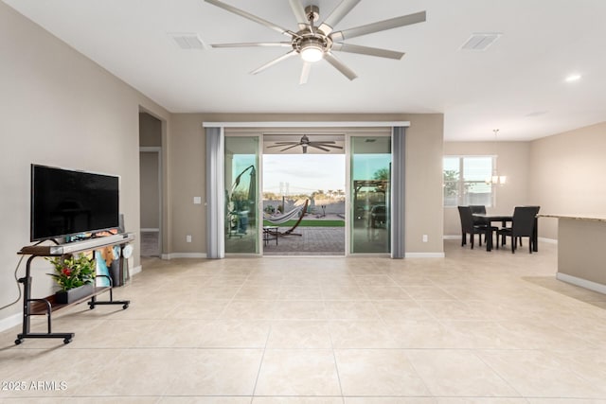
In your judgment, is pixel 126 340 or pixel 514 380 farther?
pixel 126 340

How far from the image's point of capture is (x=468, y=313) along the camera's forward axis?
2.66 meters

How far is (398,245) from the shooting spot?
504cm

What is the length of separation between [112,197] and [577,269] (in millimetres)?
5300

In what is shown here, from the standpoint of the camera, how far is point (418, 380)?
169cm

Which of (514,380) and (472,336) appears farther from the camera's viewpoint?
(472,336)

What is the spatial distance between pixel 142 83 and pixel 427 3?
3419mm

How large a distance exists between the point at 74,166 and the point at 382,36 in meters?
3.24

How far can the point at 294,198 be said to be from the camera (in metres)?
11.8

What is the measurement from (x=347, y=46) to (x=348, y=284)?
2560 millimetres

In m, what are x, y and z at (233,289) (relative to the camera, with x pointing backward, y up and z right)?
(-3.40, -1.00, -0.80)

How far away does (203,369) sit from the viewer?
5.89 feet

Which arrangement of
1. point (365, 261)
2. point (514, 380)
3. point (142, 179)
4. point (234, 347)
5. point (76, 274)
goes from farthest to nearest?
1. point (142, 179)
2. point (365, 261)
3. point (76, 274)
4. point (234, 347)
5. point (514, 380)

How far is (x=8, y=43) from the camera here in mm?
2283

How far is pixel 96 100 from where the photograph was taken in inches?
129

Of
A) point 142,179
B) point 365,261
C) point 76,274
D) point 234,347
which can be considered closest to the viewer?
point 234,347

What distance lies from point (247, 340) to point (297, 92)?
322 cm

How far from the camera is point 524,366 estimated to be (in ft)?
5.98

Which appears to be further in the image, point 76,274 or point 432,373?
point 76,274

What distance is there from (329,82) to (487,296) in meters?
3.06

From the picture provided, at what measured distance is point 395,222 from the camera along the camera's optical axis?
504cm

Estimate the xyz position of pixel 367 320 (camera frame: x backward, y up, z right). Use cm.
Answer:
(-250, -100, 55)

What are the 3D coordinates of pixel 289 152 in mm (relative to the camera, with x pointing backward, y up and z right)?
(-9484, 1579, -440)
